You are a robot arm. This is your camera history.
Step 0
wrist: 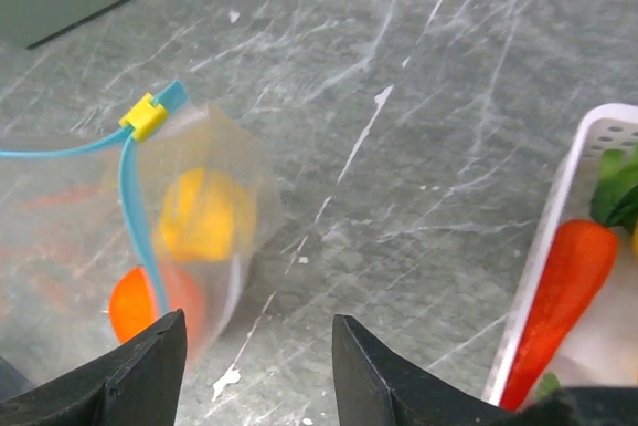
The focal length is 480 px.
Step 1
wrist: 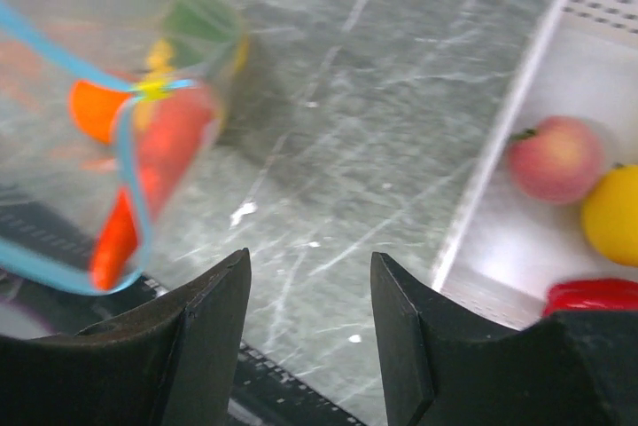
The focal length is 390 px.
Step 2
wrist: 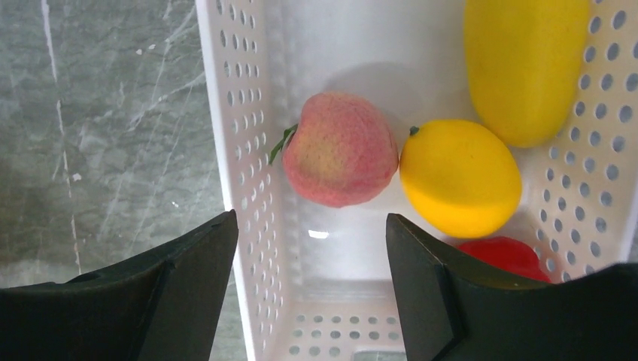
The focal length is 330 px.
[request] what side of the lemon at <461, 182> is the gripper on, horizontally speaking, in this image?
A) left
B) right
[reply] A
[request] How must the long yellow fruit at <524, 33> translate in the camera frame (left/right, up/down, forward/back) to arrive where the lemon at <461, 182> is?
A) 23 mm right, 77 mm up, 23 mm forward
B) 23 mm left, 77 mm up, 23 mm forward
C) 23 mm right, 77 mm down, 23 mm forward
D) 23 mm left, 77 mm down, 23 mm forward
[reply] D
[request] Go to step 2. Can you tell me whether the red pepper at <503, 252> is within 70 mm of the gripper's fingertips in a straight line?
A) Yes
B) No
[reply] B
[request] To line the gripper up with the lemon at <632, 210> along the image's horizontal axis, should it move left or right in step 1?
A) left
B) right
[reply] B
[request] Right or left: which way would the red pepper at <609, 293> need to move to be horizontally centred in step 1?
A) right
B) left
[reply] B
